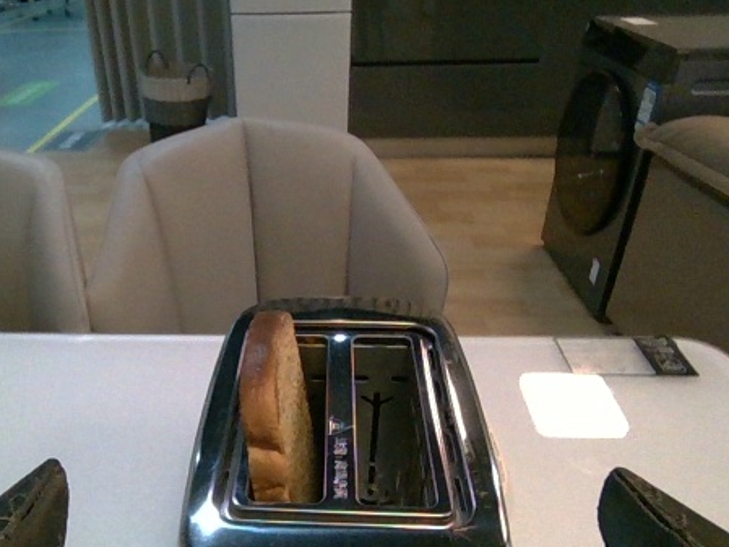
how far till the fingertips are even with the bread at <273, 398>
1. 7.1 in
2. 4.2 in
1.
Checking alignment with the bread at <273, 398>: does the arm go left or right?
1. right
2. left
2.
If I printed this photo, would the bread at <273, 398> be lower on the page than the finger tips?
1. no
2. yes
1.
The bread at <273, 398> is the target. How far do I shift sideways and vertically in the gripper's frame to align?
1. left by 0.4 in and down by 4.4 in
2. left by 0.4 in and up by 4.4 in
1.
